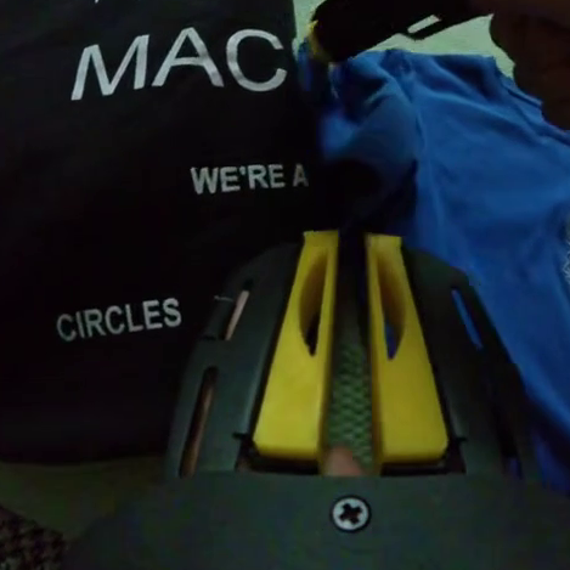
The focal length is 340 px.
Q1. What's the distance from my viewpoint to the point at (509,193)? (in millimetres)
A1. 307 millimetres

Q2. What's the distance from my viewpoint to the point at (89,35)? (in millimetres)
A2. 203 millimetres

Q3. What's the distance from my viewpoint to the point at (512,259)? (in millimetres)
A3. 291 millimetres

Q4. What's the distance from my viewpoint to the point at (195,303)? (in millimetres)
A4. 219 millimetres

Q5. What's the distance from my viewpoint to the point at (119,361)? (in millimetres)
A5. 205 millimetres

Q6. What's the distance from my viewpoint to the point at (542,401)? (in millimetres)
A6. 254 millimetres

